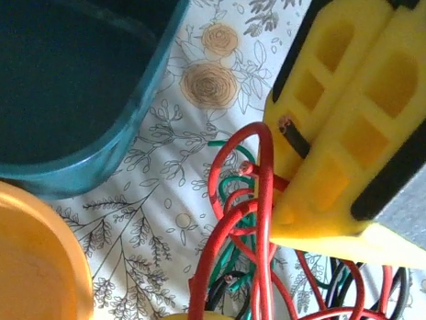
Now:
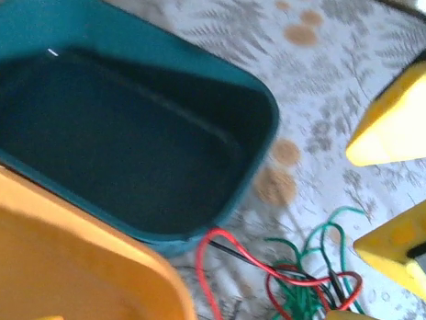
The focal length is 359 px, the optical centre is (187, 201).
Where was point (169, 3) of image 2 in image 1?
out of view
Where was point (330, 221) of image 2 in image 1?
hidden
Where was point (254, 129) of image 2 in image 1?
[167, 8]
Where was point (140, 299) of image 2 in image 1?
[45, 252]
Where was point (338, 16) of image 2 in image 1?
out of view
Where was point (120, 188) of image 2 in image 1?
[7, 116]
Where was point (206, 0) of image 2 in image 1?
out of view
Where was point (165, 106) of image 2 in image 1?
[55, 1]
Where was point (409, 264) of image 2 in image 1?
moved
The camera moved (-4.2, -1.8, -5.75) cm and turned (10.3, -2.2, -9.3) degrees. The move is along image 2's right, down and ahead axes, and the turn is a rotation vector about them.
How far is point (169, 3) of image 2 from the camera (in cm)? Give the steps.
Same point in image 1: out of view, so can't triangulate
Estimated depth ≈ 41.4 cm
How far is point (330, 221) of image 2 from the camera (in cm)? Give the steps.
Same point in image 1: hidden, so can't triangulate
Estimated depth ≈ 30.0 cm
